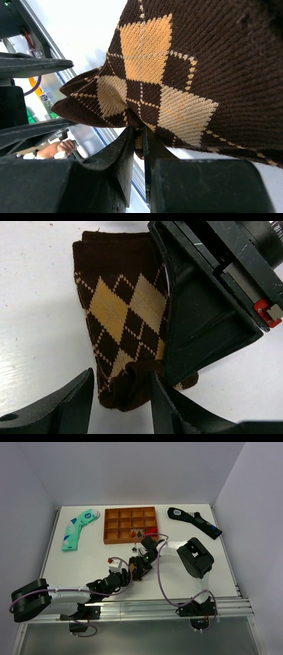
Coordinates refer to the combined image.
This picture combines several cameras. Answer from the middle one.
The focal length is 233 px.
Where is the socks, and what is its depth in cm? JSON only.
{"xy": [119, 317], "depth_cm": 20.4}
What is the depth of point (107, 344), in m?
0.197
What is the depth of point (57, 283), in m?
0.199
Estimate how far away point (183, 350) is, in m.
0.172
